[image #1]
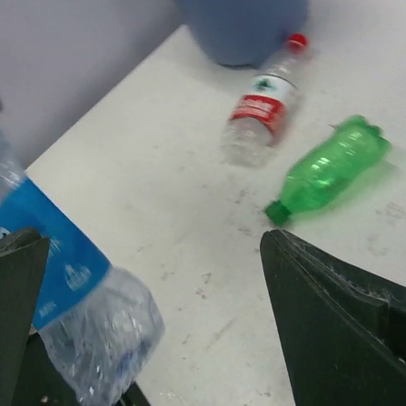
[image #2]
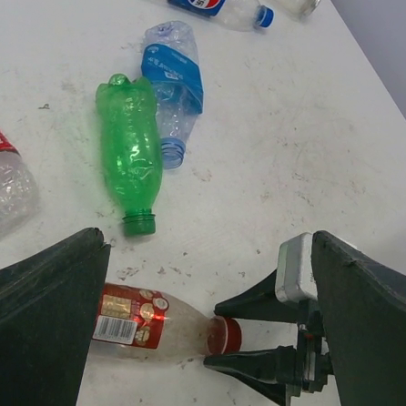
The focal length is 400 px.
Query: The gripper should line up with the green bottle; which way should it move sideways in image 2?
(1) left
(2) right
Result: 1
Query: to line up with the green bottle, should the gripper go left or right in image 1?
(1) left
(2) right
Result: 2
